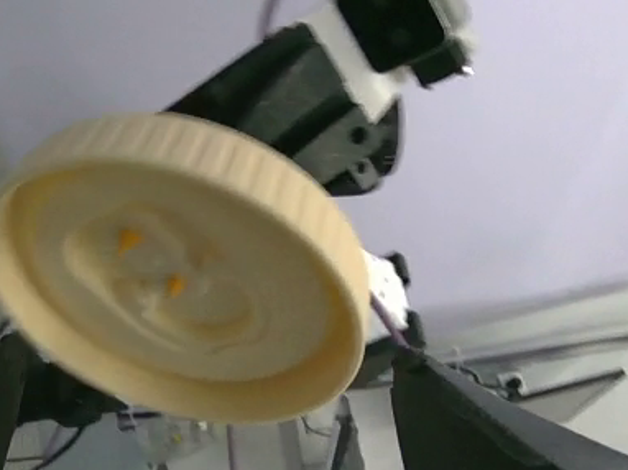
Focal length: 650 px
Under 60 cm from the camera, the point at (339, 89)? Yes
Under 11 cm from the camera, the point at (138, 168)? No
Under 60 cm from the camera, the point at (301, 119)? Yes
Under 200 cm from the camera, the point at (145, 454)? Yes
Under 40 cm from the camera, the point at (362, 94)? Yes
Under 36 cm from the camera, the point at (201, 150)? Yes
